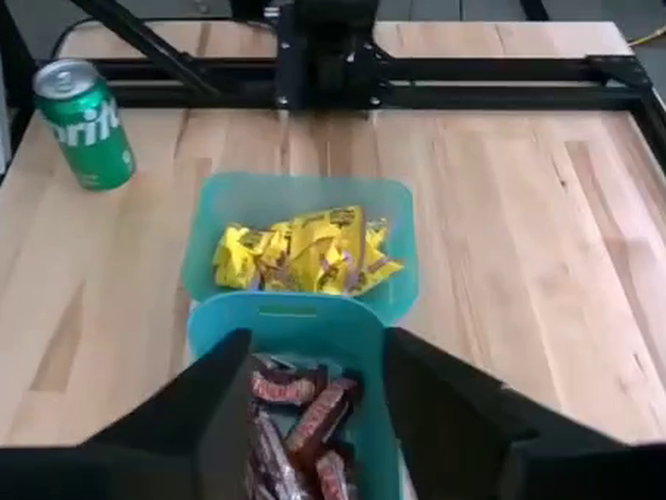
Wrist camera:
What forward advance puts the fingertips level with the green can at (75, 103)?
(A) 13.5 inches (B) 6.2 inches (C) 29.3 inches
A
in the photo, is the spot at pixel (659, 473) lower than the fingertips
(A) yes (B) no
A
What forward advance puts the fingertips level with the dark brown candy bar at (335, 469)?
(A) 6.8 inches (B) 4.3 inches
A
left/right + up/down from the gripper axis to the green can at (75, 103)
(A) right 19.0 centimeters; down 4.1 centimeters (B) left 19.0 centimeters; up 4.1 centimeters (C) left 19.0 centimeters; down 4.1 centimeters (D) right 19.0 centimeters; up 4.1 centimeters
B
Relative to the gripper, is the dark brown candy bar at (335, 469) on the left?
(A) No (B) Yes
A
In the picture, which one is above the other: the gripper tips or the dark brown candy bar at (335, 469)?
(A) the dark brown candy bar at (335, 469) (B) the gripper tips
B
